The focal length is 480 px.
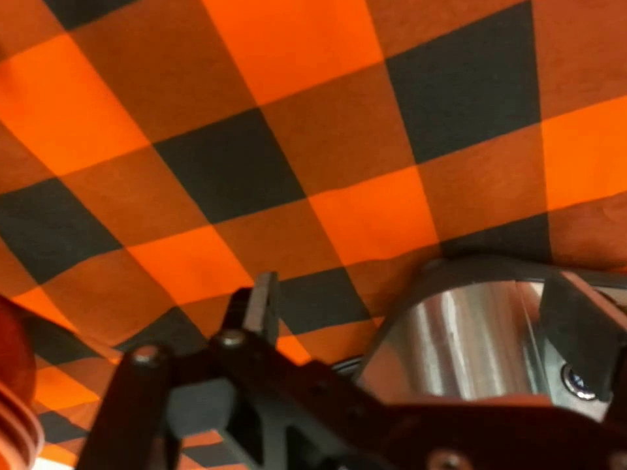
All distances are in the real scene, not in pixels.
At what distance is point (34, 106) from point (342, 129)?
97 millimetres

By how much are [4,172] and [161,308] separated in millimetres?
81

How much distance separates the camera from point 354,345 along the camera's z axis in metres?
0.230

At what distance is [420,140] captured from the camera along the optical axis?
0.152m

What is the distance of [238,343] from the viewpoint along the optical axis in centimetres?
11.4

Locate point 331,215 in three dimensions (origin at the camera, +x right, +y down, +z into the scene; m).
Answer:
(0.007, -0.007, 0.174)

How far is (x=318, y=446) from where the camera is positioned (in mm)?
85

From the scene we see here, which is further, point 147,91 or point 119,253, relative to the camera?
point 119,253

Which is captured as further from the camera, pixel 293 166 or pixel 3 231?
pixel 3 231

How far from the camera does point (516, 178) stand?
0.159 meters

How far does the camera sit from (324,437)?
0.272 feet

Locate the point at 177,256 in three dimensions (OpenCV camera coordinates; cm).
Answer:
(-5.5, 0.9, 19.3)

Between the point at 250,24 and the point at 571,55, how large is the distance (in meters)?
0.088

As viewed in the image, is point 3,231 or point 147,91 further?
point 3,231

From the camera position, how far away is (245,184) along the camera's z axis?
0.167m

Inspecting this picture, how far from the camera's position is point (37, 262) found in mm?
192

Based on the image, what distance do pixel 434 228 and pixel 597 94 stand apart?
66 millimetres

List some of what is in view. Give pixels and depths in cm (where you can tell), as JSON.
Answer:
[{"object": "toaster", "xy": [460, 339], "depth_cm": 17.0}, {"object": "small round button", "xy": [578, 383]}]
